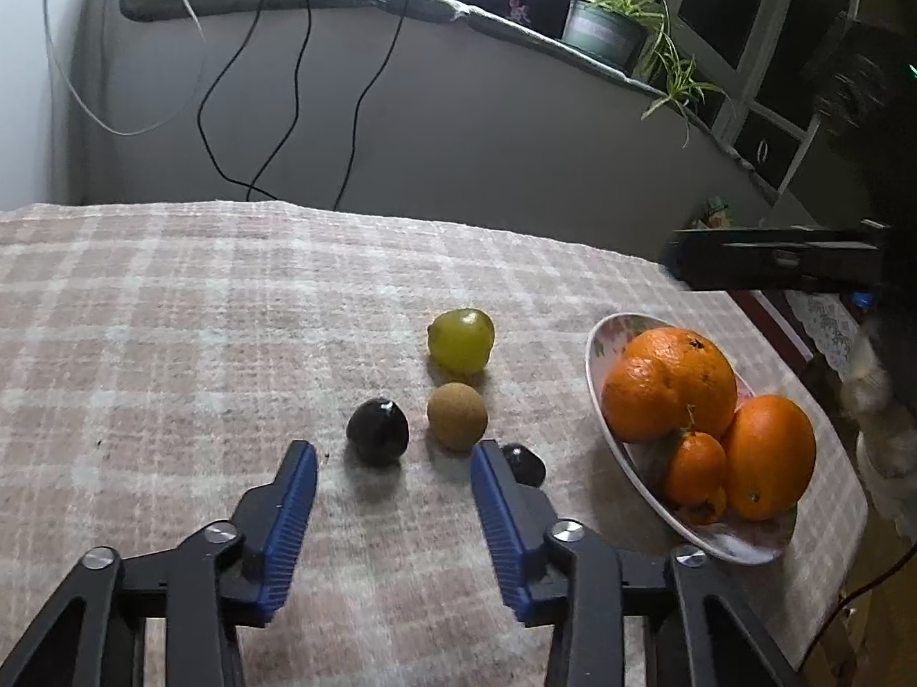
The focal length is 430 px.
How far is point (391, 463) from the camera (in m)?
0.17
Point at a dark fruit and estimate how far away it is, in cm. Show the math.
Pixel: (377, 432)
Edges: (352, 447), (405, 417)
Apparent size = √((405 − 352)² + (447 − 417)²) = 61 px
Actual size ≈ 2.3 cm
Distance = focal length × actual size / apparent size = 430 × 2.3 / 61 = 16.2 cm
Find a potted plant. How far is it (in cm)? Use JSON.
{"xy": [612, 19], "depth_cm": 49.5}
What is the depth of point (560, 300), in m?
0.30
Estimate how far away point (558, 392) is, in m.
0.23
